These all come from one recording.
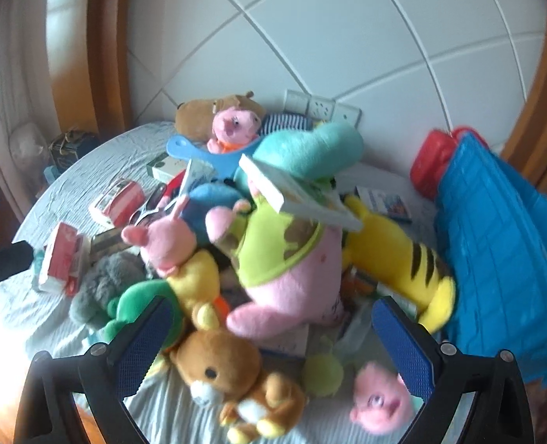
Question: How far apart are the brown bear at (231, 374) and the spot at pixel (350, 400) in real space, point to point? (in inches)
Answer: 8.7 in.

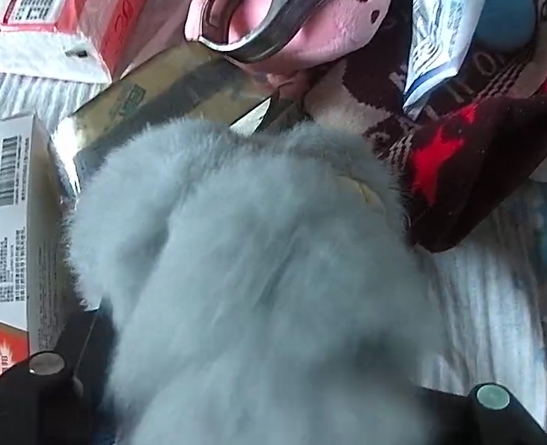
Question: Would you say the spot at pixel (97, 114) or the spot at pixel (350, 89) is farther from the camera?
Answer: The spot at pixel (350, 89).

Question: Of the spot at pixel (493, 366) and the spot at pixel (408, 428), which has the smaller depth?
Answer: The spot at pixel (408, 428).

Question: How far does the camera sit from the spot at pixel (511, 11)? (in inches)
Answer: 9.0 in.

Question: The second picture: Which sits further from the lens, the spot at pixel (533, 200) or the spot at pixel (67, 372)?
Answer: The spot at pixel (533, 200).

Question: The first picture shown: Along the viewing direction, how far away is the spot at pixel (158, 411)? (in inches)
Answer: 9.6 in.

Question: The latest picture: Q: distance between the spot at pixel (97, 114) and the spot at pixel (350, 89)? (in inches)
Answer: 5.0 in.

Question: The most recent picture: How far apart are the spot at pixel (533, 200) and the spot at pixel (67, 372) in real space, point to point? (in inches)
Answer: 10.4 in.

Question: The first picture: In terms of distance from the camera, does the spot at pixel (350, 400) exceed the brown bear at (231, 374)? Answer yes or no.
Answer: Yes.

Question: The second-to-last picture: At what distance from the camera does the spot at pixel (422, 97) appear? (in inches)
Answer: 24.6 in.

